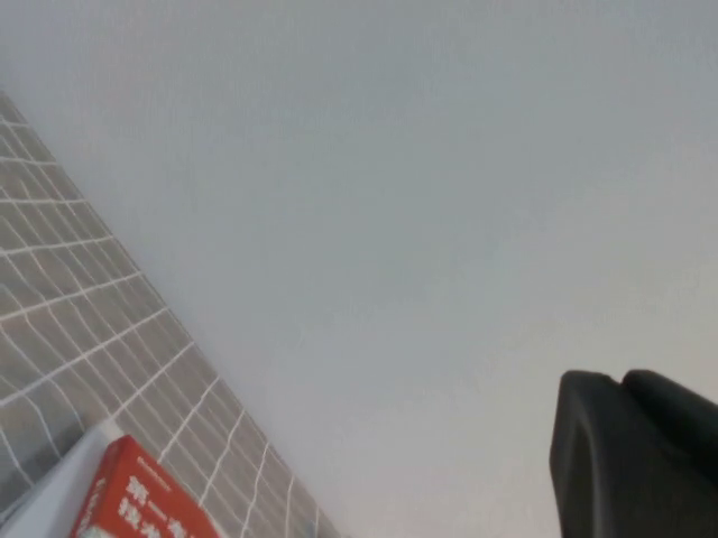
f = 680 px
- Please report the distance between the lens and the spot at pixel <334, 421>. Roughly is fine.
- 75 centimetres
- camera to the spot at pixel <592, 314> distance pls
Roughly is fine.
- 68 centimetres
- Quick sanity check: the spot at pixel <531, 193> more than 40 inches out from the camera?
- No
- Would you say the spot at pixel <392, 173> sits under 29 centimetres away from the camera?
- No
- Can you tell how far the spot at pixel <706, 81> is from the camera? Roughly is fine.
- 62 centimetres
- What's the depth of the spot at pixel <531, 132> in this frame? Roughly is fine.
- 65 centimetres
